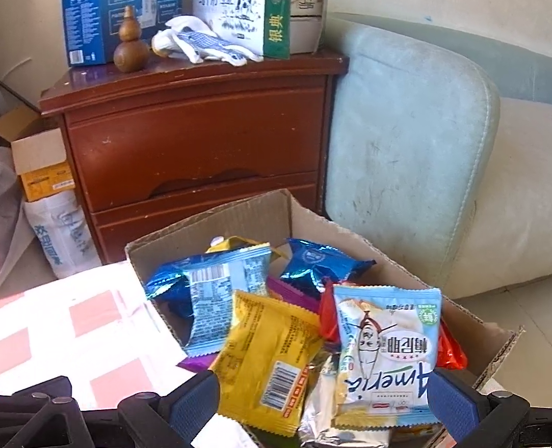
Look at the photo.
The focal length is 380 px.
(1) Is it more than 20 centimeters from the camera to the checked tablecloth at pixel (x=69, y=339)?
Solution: yes
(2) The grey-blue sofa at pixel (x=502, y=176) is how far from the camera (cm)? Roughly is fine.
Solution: 51 centimeters
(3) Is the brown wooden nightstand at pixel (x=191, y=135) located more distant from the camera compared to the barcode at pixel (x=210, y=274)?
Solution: yes
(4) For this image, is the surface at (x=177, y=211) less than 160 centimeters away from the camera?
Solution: yes
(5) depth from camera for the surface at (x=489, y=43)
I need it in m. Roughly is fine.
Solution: 0.99 meters
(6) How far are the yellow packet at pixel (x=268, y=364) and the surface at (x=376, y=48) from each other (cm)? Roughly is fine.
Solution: 47 centimeters
